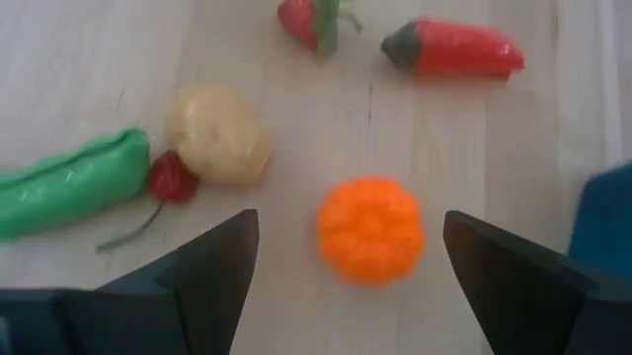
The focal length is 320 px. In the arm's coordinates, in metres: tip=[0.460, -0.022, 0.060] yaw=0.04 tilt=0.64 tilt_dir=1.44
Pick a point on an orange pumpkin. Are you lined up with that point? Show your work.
Orange pumpkin: pixel (371, 246)
Going straight down, the gripper lands at: (327, 237)
Offset right in the image ≈ 0.019 m
Offset up in the image ≈ -0.004 m
Image right, in the arm's axes = (cos(yaw), sin(yaw)) = (cos(0.04), sin(0.04)) = (0.999, 0.040)
Image up, in the arm's axes = (-sin(yaw), cos(yaw)) = (-0.040, 0.999)
Move = offset right × image right + offset up × image up = 0.019 × (0.999, 0.040) + (-0.004) × (-0.040, 0.999) = (0.019, -0.003) m
Goal = tip + move = (0.460, -0.022) + (0.019, -0.003) = (0.479, -0.025) m
Length of the move = √(0.019² + (-0.003)²) = 0.019 m
Lined up (within 0.02 m)? 0.019 < 0.02, so yes
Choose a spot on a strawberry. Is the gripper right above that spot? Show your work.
Strawberry: pixel (308, 16)
Going straight down, the gripper lands at: (327, 237)
Offset right in the image ≈ -0.009 m
Offset up in the image ≈ 0.119 m
Image right, in the arm's axes = (cos(yaw), sin(yaw)) = (cos(0.04), sin(0.04)) = (0.999, 0.040)
Image up, in the arm's axes = (-sin(yaw), cos(yaw)) = (-0.040, 0.999)
Move = offset right × image right + offset up × image up = -0.009 × (0.999, 0.040) + 0.119 × (-0.040, 0.999) = (-0.014, 0.119) m
Goal = tip + move = (0.460, -0.022) + (-0.014, 0.119) = (0.446, 0.097) m
Length of the move = √((-0.014)² + 0.119²) = 0.120 m
Lined up (within 0.02 m)? 0.120 ≥ 0.02, so no
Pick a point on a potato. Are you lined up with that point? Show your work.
Potato: pixel (220, 139)
Going straight down, the gripper lands at: (327, 237)
Offset right in the image ≈ -0.049 m
Offset up in the image ≈ 0.043 m
Image right, in the arm's axes = (cos(yaw), sin(yaw)) = (cos(0.04), sin(0.04)) = (0.999, 0.040)
Image up, in the arm's axes = (-sin(yaw), cos(yaw)) = (-0.040, 0.999)
Move = offset right × image right + offset up × image up = -0.049 × (0.999, 0.040) + 0.043 × (-0.040, 0.999) = (-0.051, 0.041) m
Goal = tip + move = (0.460, -0.022) + (-0.051, 0.041) = (0.409, 0.019) m
Length of the move = √((-0.051)² + 0.041²) = 0.065 m
Lined up (within 0.02 m)? 0.065 ≥ 0.02, so no
